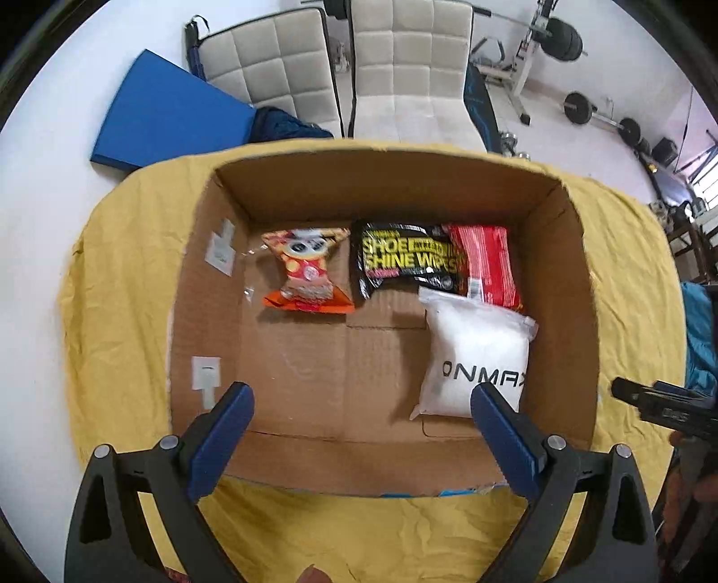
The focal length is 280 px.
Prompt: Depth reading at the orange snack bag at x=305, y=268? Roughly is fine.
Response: about 23 centimeters

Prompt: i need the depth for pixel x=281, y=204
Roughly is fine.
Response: about 27 centimeters

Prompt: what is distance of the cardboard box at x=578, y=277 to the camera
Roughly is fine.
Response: about 19 centimeters

